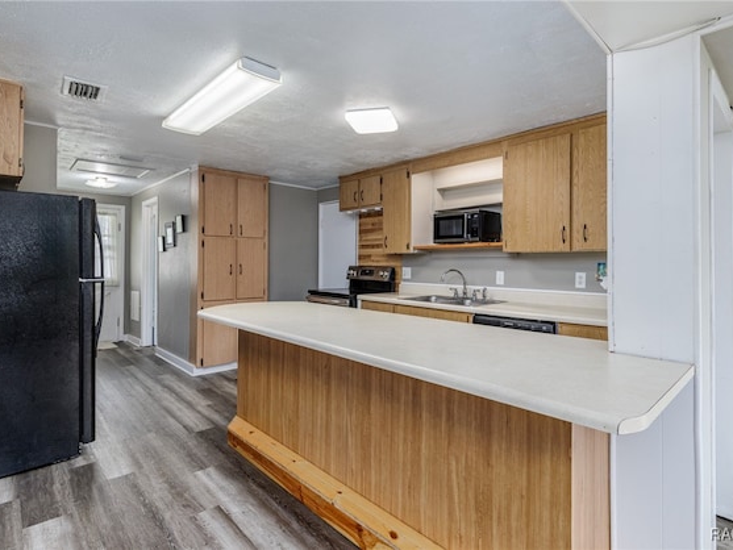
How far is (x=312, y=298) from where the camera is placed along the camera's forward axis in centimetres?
482

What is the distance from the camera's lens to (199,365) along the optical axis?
452cm

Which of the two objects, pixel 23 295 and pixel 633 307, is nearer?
pixel 633 307

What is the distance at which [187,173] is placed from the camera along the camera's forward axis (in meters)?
4.80

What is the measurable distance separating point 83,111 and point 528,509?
3454 millimetres

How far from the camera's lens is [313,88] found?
97.0 inches

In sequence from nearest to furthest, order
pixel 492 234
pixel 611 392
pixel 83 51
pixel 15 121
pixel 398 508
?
pixel 611 392, pixel 398 508, pixel 83 51, pixel 15 121, pixel 492 234

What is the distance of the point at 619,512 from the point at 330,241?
4.70 metres

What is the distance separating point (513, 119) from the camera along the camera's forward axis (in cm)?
291

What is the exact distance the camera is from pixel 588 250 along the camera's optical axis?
2928 mm

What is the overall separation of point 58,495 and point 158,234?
12.5 feet

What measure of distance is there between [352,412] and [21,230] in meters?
2.20

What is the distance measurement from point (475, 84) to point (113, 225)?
6.10 meters

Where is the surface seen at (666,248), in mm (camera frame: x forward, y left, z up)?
(1313, -980, 88)

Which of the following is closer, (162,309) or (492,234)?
(492,234)

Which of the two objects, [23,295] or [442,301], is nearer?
[23,295]

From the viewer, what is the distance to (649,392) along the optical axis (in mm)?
995

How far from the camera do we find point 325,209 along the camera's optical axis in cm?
569

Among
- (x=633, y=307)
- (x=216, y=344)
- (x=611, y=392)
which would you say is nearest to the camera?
(x=611, y=392)

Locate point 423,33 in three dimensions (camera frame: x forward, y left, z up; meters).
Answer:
(1.85, -0.26, 1.08)

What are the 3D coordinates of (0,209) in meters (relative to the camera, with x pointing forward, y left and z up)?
(2.43, 2.05, 0.37)

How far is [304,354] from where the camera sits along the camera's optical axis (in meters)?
2.24

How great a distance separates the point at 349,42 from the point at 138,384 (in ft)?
12.7
